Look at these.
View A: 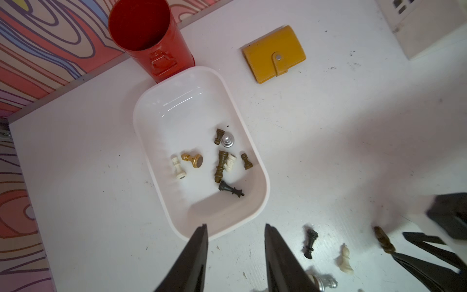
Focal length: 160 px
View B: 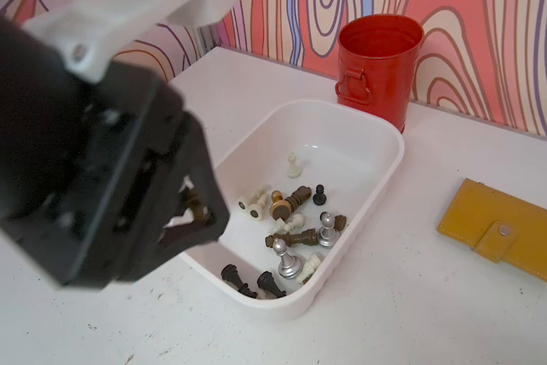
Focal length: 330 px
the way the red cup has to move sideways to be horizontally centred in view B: left.
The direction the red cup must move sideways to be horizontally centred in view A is right.
